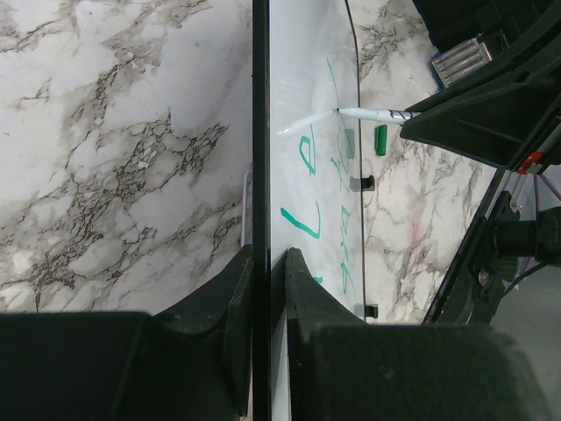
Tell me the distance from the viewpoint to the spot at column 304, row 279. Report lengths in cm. 10 centimetres
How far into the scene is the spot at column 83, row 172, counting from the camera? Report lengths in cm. 27 centimetres
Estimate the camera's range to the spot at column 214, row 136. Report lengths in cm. 33 centimetres
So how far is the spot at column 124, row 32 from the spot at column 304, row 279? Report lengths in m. 0.29 metres
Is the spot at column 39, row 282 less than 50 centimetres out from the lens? yes
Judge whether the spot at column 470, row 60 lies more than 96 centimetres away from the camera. no
